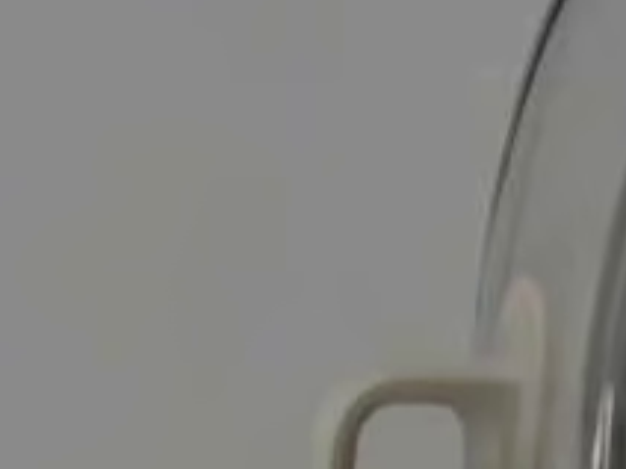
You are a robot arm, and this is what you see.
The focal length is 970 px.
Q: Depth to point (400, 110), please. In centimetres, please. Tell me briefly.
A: The camera is separated from point (400, 110) by 53.7 centimetres.
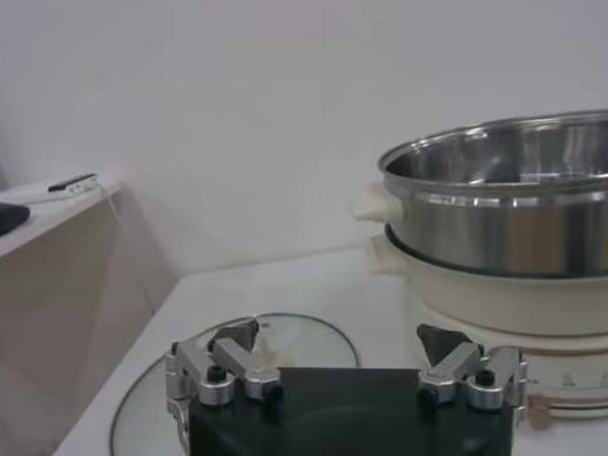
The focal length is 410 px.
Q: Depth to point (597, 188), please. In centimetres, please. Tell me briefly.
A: The camera is separated from point (597, 188) by 26.9 centimetres.
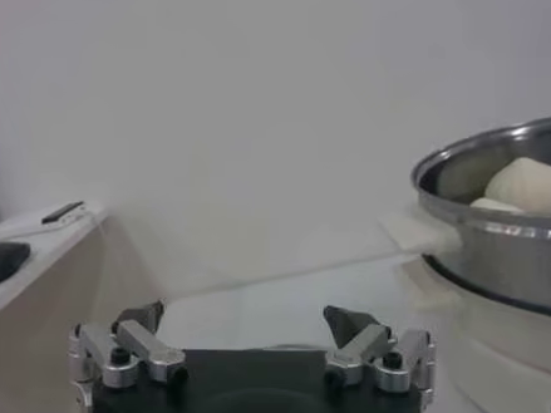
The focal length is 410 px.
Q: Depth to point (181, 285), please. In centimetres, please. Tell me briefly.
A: The camera is separated from point (181, 285) by 76.8 centimetres.
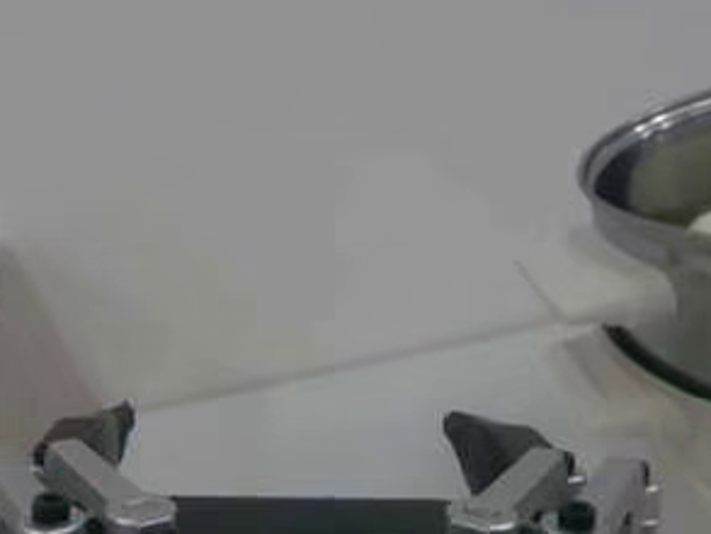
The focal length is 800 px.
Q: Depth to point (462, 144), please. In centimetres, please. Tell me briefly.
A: The camera is separated from point (462, 144) by 69.3 centimetres.
